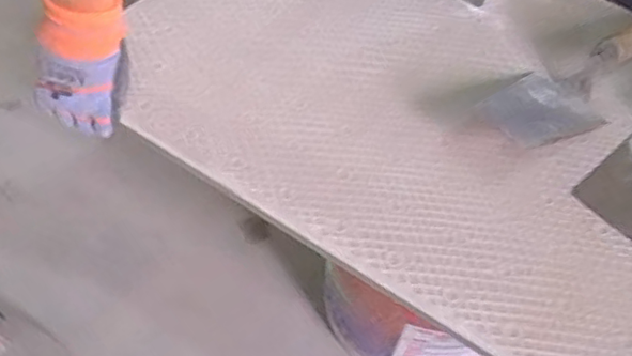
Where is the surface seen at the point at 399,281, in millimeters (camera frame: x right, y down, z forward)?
(70, 86, 502)

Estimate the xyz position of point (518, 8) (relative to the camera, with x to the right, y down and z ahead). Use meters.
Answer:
(0.244, -0.205, 0.738)

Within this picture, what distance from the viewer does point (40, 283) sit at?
890mm

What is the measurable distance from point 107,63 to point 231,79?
127 mm

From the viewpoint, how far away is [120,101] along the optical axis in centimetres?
58.7

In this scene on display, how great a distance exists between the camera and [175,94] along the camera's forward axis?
0.624 metres

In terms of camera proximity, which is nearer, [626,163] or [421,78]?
[626,163]

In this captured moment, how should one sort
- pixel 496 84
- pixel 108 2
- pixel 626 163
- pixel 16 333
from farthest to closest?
pixel 16 333 > pixel 496 84 > pixel 626 163 > pixel 108 2

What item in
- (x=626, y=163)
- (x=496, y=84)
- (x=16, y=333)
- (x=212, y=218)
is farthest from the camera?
(x=212, y=218)

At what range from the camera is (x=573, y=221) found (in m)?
0.541

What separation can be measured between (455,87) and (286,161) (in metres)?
0.205

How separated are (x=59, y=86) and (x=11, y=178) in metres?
0.528

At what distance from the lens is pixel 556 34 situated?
0.702 metres

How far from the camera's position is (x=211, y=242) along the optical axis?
95.2 centimetres

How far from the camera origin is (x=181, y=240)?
0.958m

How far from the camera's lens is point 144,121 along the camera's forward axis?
598 mm

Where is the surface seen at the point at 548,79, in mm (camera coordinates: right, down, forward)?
(247, -104, 644)

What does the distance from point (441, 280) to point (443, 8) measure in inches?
13.96

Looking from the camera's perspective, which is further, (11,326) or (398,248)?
(11,326)

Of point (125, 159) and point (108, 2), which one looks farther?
point (125, 159)

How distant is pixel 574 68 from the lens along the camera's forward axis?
630mm

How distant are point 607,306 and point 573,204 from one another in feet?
0.342

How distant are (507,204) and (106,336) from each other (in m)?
0.586
